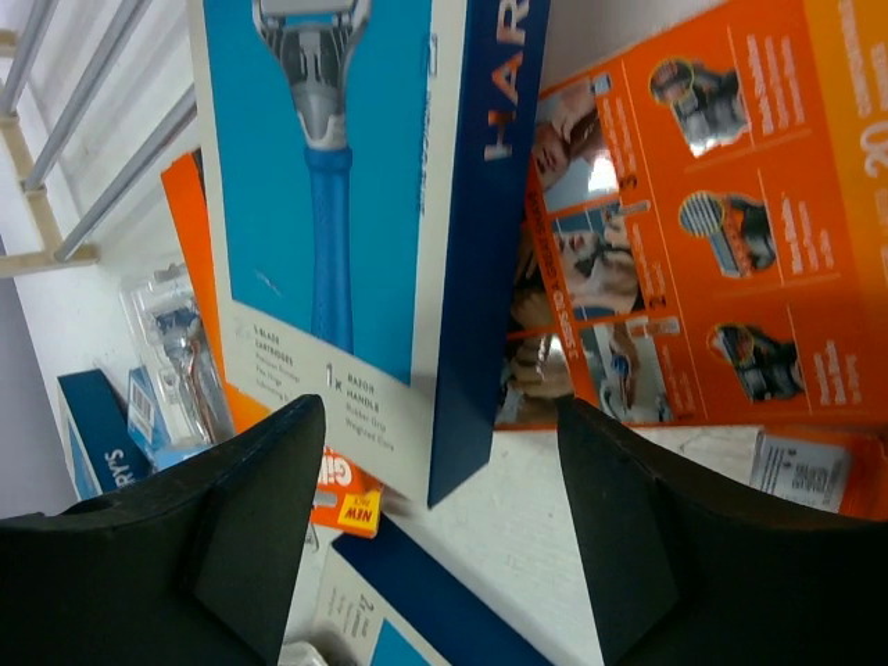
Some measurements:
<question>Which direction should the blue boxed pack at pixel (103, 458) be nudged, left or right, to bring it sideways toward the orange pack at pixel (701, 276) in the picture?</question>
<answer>right</answer>
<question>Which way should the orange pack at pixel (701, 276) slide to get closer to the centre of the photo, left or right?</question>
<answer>left</answer>
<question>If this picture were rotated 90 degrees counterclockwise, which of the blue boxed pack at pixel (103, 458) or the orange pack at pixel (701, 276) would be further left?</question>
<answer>the orange pack</answer>
